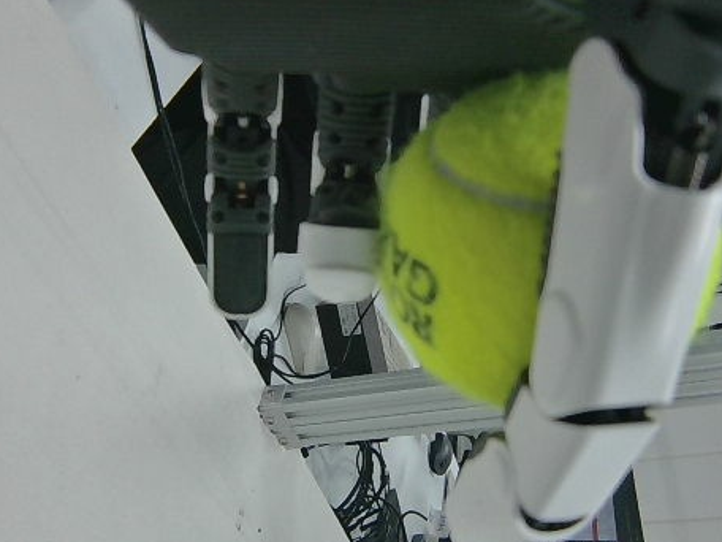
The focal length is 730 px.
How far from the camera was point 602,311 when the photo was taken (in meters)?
0.083

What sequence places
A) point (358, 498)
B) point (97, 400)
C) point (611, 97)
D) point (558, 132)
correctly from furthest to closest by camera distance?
point (358, 498) → point (97, 400) → point (558, 132) → point (611, 97)

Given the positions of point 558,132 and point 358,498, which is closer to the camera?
point 558,132

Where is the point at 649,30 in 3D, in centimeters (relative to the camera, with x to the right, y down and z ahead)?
(2.8, -2.3, 7.0)

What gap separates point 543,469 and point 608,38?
56mm

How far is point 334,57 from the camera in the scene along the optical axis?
0.314 feet

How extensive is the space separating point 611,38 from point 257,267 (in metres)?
0.130

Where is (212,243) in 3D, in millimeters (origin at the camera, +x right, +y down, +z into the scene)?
(-37, -7, 186)

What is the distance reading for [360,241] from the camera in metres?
0.158

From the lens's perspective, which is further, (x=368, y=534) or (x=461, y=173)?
(x=368, y=534)

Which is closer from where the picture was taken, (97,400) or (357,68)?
(357,68)

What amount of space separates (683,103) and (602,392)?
0.115 feet

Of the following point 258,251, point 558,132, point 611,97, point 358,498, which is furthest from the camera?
point 358,498

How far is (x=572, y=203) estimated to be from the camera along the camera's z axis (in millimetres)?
82

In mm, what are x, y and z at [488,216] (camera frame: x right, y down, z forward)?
(18, -8, 102)

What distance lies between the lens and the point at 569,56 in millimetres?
97

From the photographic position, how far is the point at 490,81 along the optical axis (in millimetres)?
105

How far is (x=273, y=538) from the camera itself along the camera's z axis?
2.271 ft

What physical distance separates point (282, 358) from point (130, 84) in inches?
14.81

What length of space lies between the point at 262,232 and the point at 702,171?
0.126 metres

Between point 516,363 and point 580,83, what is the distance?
44 mm

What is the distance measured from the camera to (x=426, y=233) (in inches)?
4.33

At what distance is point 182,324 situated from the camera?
0.606 metres
